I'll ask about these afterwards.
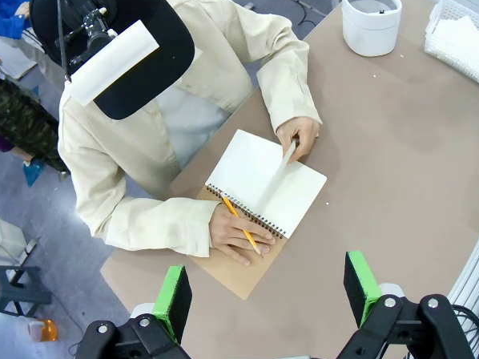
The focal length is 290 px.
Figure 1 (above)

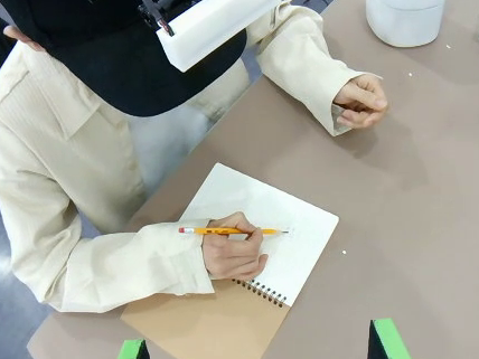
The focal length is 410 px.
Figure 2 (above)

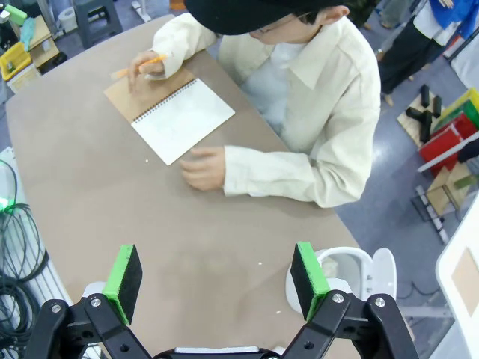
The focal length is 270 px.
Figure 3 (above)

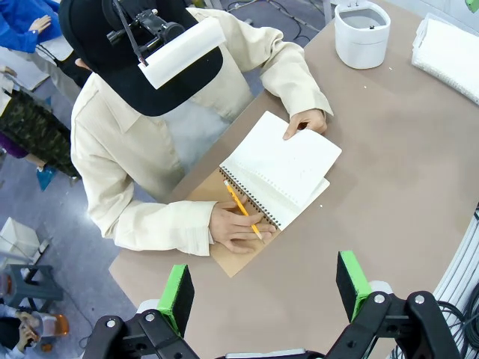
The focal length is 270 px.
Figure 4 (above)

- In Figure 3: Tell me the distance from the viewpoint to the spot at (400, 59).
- roughly 140.8 centimetres
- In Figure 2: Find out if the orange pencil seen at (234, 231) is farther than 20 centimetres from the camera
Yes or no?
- yes
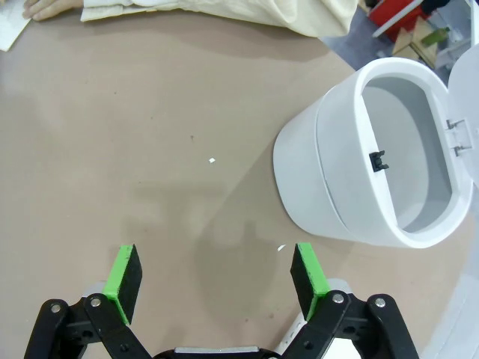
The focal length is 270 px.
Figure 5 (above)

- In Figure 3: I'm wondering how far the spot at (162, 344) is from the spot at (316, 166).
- roughly 48.5 centimetres
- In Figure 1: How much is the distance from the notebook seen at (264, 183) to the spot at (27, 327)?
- roughly 182.8 centimetres
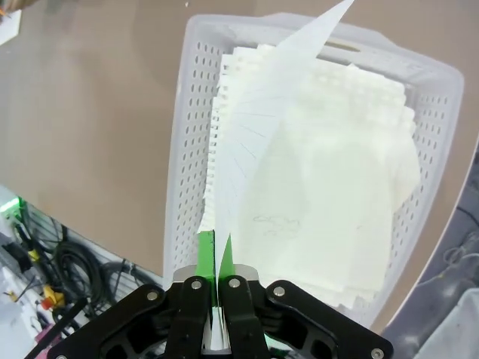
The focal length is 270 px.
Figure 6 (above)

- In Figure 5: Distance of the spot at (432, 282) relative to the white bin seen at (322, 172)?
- roughly 30.4 centimetres
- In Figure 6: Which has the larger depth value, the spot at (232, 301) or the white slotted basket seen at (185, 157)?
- the white slotted basket seen at (185, 157)
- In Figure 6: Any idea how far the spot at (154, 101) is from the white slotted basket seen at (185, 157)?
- roughly 10.3 centimetres
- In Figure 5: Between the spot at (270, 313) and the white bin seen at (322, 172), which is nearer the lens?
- the white bin seen at (322, 172)
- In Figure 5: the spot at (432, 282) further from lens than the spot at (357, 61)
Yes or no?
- no
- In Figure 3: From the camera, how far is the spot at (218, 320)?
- roughly 49.1 centimetres
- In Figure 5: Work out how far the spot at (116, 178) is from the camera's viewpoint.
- roughly 22.8 centimetres
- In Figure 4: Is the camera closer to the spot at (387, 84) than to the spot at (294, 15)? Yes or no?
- yes
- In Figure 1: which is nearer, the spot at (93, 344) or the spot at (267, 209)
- the spot at (93, 344)
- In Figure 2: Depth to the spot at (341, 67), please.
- roughly 56.0 centimetres
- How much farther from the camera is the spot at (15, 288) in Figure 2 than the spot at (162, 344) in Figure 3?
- 114.6 centimetres
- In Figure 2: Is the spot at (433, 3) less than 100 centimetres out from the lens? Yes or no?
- yes
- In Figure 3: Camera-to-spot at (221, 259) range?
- roughly 53.0 centimetres
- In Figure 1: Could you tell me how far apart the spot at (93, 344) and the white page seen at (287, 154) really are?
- roughly 47.7 centimetres
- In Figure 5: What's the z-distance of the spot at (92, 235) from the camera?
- roughly 21.8 centimetres
